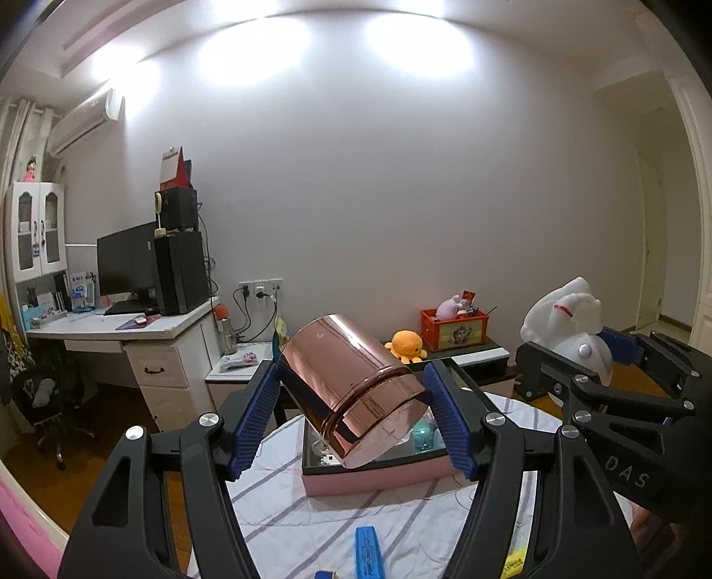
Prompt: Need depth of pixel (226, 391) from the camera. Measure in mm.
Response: 1082 millimeters

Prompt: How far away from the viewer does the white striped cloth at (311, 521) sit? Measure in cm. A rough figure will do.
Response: 23 centimeters

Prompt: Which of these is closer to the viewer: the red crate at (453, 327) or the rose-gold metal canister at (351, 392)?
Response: the rose-gold metal canister

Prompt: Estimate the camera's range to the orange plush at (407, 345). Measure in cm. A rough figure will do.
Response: 120 centimeters

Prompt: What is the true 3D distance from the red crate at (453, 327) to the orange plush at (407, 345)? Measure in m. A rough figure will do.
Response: 0.27 meters

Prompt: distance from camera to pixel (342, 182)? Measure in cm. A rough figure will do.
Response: 130 centimeters

